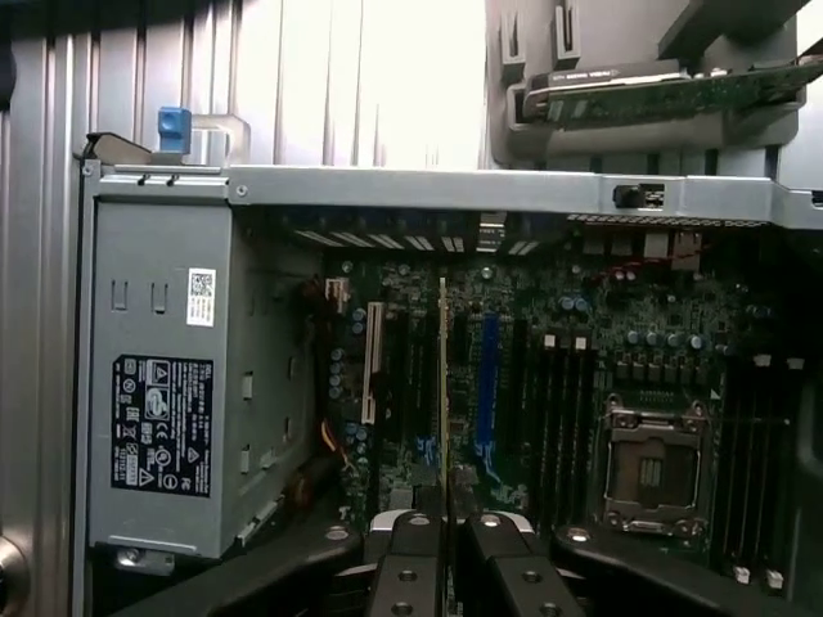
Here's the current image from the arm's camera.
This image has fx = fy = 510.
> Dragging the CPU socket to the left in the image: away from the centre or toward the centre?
toward the centre
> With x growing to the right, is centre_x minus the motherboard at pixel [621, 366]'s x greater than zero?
no
